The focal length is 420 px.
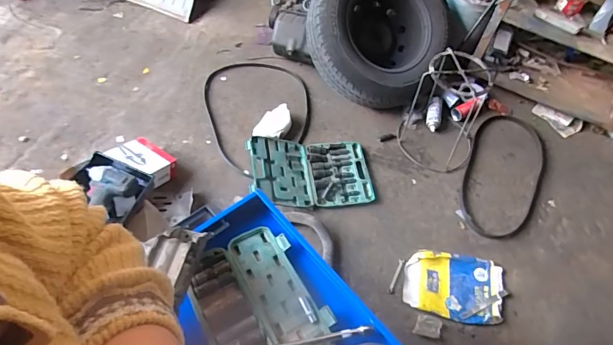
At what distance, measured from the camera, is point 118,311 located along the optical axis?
0.287 m

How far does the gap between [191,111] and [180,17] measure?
27.45 inches

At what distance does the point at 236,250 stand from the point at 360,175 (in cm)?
99.3

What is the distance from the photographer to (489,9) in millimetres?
1896

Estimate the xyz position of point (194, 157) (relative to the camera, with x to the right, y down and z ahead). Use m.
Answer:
(-0.487, -0.065, 1.832)

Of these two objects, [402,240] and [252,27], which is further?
[252,27]

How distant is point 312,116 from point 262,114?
231 millimetres

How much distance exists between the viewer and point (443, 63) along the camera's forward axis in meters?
1.657

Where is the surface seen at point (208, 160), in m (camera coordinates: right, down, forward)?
(-0.426, -0.053, 1.830)

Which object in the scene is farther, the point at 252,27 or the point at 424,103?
the point at 252,27

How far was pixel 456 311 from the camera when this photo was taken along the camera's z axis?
1.460 m

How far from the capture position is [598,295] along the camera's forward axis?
1.498 metres

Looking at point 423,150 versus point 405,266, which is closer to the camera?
point 405,266

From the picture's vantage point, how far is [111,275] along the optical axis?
0.304 meters

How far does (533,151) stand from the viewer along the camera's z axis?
6.205 ft

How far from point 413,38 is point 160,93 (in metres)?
1.237

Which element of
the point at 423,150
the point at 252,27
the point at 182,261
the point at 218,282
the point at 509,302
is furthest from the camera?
the point at 252,27

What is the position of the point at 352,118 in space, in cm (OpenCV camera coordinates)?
(21.1, -24.8, 194.0)

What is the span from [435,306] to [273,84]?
4.009 ft

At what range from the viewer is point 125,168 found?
3.829 ft

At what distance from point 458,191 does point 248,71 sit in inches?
44.82

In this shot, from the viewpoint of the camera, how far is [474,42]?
77.57 inches

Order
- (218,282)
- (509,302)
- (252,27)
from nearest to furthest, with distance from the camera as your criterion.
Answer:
1. (218,282)
2. (509,302)
3. (252,27)
